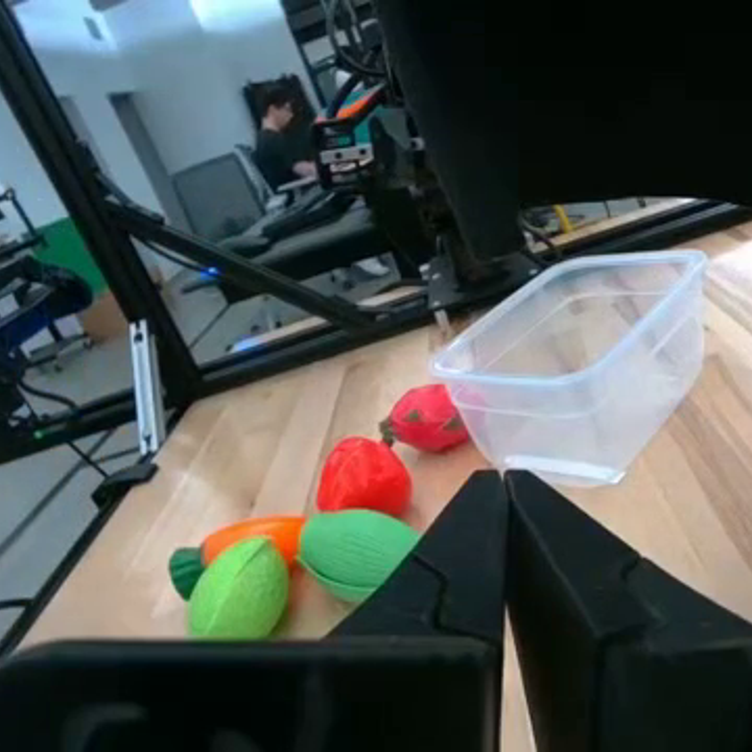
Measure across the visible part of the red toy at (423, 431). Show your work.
Physical span ~ 4.6 cm
Opposite edges: (405, 395), (434, 453)
Span in the image = sqrt((434 - 405)**2 + (453 - 395)**2) = 65 px
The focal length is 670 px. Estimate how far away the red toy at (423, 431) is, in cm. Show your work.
Depth = focal length * physical span / span in the image = 670 * 4.6 / 65 = 47.4 cm
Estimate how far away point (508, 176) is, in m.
0.239
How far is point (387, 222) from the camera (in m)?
1.100
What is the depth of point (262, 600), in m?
0.358
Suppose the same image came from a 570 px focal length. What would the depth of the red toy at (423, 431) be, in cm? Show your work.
Depth = focal length * physical span / span in the image = 570 * 4.6 / 65 = 40.3 cm
